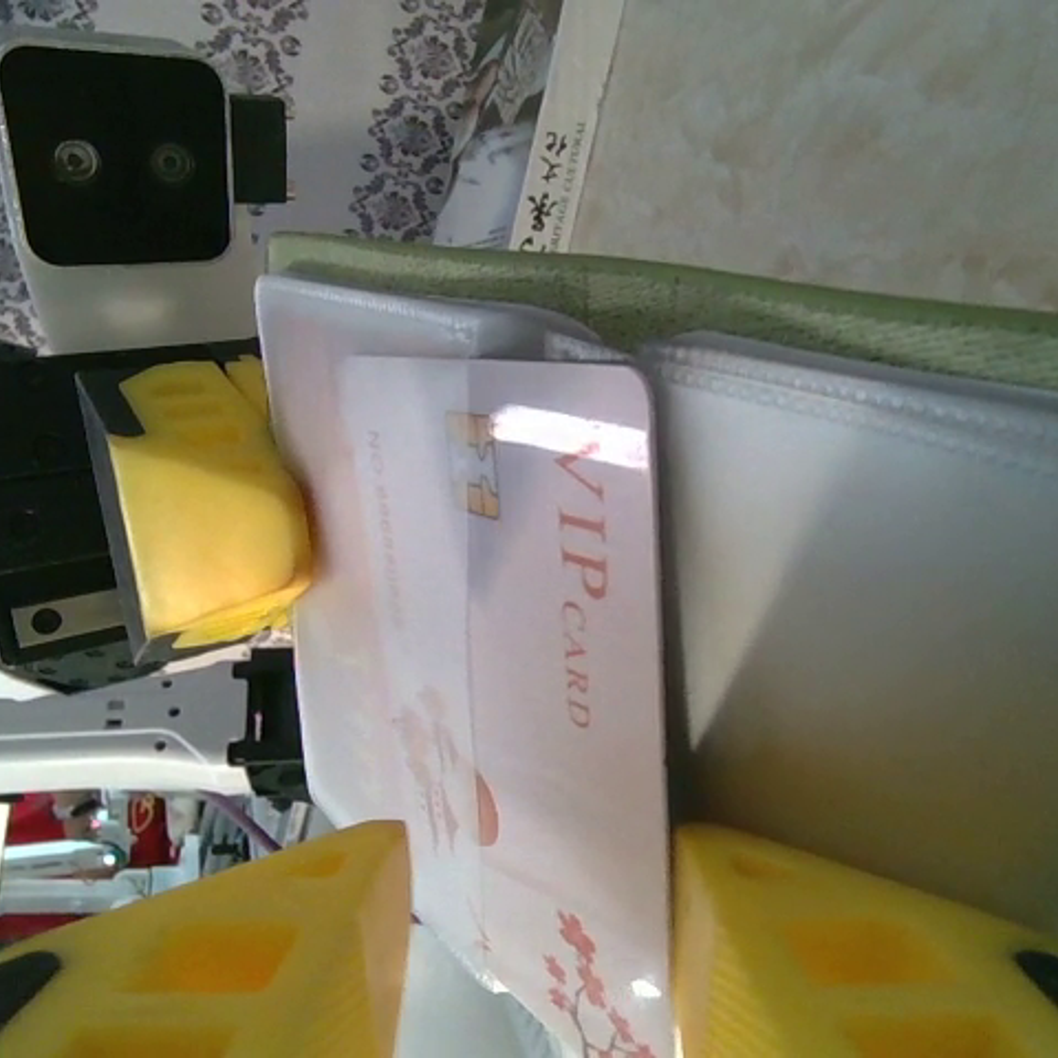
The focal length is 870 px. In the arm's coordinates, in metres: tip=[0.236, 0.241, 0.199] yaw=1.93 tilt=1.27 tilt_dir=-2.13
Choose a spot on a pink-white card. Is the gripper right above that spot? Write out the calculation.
Pink-white card: at (505, 483)
Going straight down, the gripper lands at: (601, 867)
Error right in the picture ≈ 0.012 m (measured in the arm's xy plane; from this camera angle, the point appears left of the landing spot)
Error up in the picture ≈ 0.038 m
Picture right, in the arm's axes = (cos(yaw), sin(yaw)) = (cos(1.93), sin(1.93)) = (-0.352, 0.936)
Picture up, in the arm's axes = (-sin(yaw), cos(yaw)) = (-0.936, -0.352)
Move = error right * picture right + error up * picture up = 0.012 * (-0.352, 0.936) + 0.038 * (-0.936, -0.352) = (-0.040, -0.002) m
Target = tip + move = (0.236, 0.241) + (-0.040, -0.002) = (0.196, 0.239) m
Distance to move = sqrt((-0.040)^2 + (-0.002)^2) = 0.040 m
Lined up (within 0.02 m)? 0.040 >= 0.02, so no
